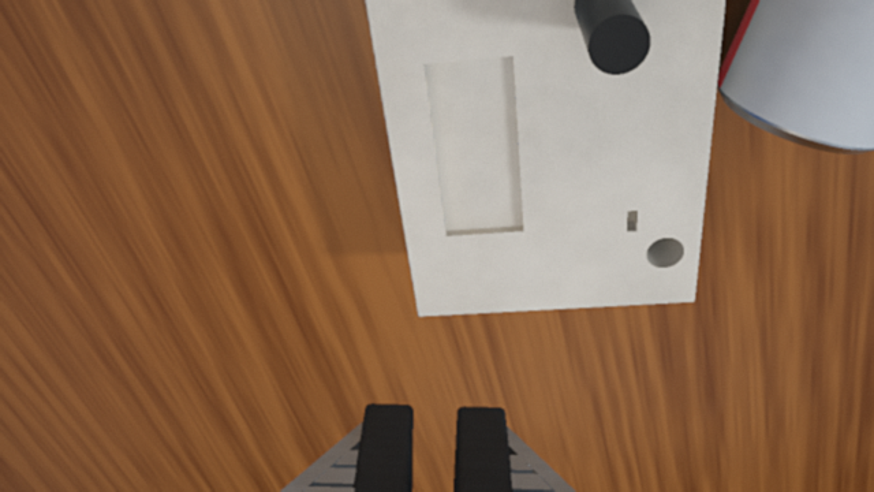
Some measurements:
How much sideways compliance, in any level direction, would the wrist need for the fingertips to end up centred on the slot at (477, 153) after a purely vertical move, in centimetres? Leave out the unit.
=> 4.0
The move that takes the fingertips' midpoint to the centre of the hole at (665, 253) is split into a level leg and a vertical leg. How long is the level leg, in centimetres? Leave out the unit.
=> 11.9
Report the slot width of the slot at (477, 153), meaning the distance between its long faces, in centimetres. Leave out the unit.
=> 3.2
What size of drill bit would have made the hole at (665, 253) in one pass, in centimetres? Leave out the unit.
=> 1.5
